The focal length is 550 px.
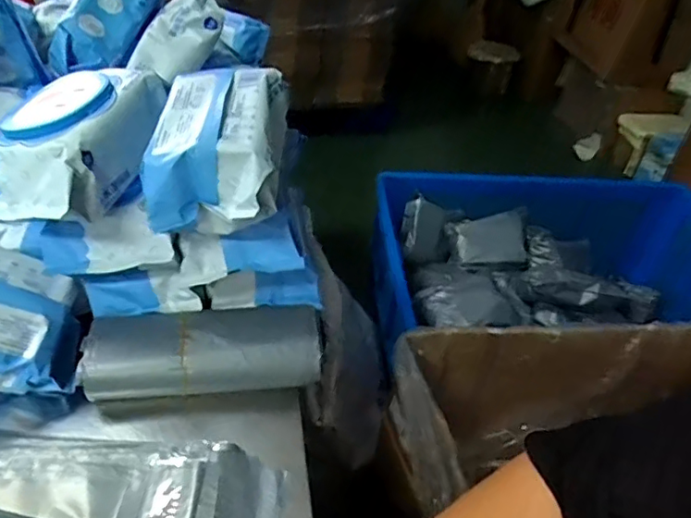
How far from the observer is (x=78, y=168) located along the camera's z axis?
416mm

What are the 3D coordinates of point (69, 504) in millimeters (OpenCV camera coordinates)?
(-206, 183, 414)

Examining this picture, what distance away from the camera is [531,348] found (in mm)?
834

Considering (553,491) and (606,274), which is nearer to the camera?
(553,491)

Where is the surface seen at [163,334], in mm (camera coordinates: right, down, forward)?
(-160, 66, 486)

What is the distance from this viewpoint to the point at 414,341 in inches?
30.07

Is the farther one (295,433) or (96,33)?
(96,33)

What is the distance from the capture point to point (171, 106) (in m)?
0.48

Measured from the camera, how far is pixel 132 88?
1.578ft

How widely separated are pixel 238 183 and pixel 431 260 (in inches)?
33.25

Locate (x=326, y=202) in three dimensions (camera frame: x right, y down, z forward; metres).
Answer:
(-0.048, -0.148, 1.437)

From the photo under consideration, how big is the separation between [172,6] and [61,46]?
137 millimetres

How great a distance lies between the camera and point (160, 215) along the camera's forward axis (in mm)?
436

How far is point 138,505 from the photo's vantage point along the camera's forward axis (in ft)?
1.36

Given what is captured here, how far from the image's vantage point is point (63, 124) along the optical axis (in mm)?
436

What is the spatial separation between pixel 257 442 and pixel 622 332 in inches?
23.03

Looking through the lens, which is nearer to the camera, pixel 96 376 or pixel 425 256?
pixel 96 376

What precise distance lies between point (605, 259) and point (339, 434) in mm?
885

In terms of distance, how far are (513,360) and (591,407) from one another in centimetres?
18.6

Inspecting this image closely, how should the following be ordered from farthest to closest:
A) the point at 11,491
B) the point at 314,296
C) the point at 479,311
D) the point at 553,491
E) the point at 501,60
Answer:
the point at 501,60
the point at 479,311
the point at 314,296
the point at 11,491
the point at 553,491

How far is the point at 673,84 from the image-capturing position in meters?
1.94

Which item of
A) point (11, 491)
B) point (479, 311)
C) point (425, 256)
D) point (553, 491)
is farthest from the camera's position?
point (425, 256)

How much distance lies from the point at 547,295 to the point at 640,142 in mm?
1449
